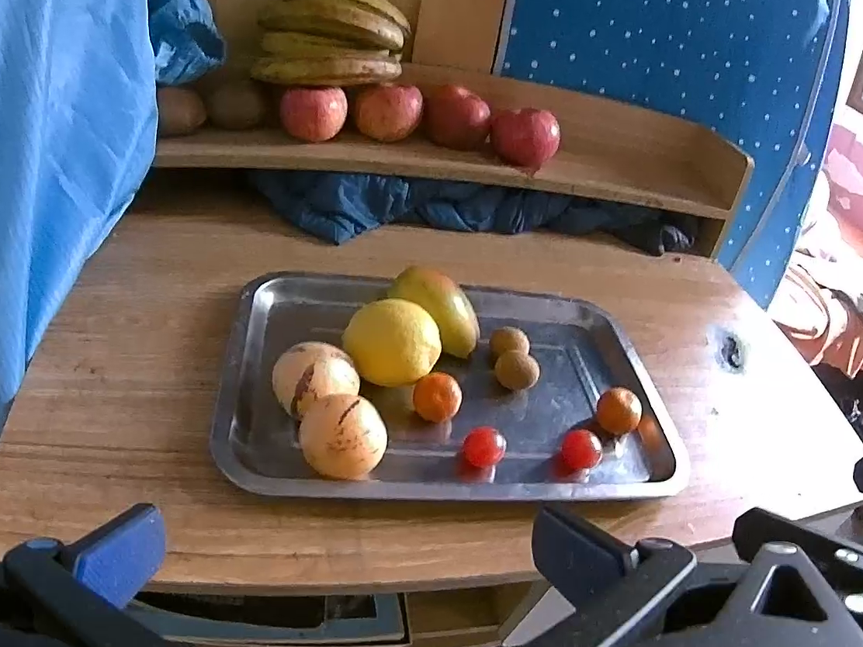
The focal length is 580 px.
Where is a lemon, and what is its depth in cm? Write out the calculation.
Position in the image: (393, 344)
Edge pixels: (370, 303), (416, 380)
Size in the image = sqrt((416 - 370)^2 + (380 - 303)^2) = 90 px
Physical size ≈ 5.6 cm
Depth = focal length * physical size / size in the image = 580 * 5.6 / 90 = 36.1 cm
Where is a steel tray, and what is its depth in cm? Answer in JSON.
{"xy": [583, 351], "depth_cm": 43.4}
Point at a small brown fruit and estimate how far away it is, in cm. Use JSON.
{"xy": [518, 372], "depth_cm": 38.1}
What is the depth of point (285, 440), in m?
0.34
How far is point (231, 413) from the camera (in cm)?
33.2
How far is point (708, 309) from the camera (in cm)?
51.1
